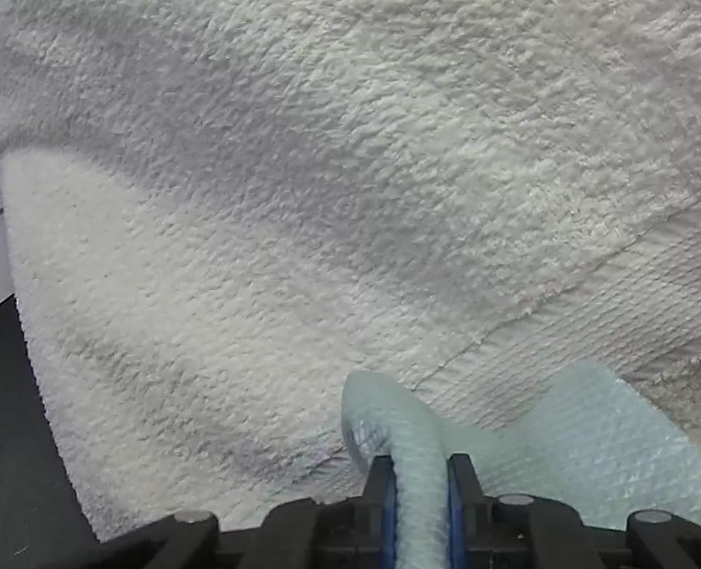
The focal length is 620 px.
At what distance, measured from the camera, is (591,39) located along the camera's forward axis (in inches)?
6.61

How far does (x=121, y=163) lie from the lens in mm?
297

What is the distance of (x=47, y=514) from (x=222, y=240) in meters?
0.285

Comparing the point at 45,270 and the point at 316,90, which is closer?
the point at 316,90

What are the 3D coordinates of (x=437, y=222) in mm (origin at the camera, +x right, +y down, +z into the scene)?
(29, -21, 211)

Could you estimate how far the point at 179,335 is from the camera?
0.940 feet

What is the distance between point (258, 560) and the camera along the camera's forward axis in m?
0.075

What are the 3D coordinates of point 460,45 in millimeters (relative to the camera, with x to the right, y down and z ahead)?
(33, -76, 186)

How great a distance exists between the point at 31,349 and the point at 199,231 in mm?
136

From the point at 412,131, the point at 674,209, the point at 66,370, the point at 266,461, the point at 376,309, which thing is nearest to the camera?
the point at 674,209

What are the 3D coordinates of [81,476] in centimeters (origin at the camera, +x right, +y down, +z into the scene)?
(-15.4, 10.5, 32.1)

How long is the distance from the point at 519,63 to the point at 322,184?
0.282 feet

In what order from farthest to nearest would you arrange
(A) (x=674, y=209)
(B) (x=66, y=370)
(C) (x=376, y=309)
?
1. (B) (x=66, y=370)
2. (C) (x=376, y=309)
3. (A) (x=674, y=209)

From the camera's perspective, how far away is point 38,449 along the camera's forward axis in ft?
1.416

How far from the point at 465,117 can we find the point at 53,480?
0.402 metres

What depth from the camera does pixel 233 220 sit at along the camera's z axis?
27.5 centimetres

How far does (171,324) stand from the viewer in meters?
0.289

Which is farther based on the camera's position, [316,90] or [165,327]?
[165,327]

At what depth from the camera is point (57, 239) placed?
1.049ft

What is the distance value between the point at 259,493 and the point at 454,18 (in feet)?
0.748

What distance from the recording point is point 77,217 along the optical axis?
0.316 m

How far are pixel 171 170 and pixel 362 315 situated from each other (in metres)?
0.113

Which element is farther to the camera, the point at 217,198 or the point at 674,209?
the point at 217,198
